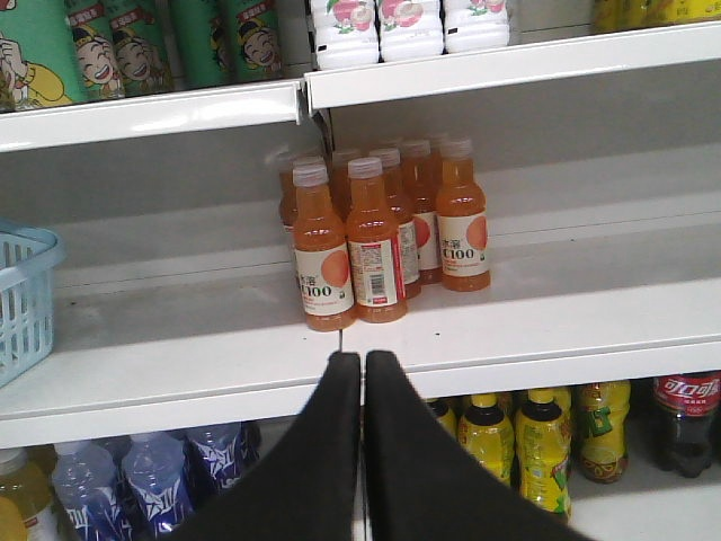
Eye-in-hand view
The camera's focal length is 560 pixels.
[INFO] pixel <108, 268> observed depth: 35 inches.
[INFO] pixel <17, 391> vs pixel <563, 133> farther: Pixel <563, 133>.
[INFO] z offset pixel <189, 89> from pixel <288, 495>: 28 inches.
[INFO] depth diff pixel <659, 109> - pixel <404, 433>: 29 inches.
